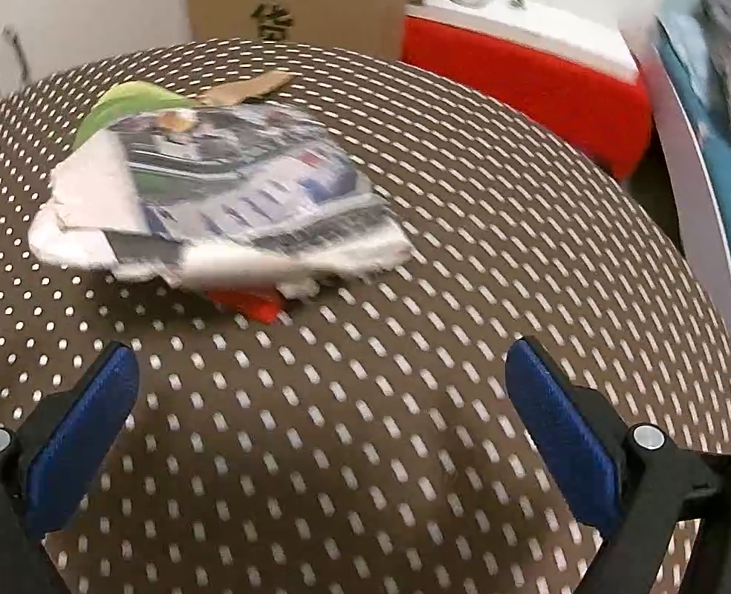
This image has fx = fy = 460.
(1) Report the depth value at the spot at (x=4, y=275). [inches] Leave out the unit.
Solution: 6.8
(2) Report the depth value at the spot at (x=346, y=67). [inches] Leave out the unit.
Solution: 11.2
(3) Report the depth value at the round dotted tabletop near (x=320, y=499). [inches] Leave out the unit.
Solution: 5.8
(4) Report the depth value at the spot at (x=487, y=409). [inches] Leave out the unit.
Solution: 6.7
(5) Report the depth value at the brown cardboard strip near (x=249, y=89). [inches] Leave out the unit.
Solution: 9.9
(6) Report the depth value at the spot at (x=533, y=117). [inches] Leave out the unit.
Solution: 46.8
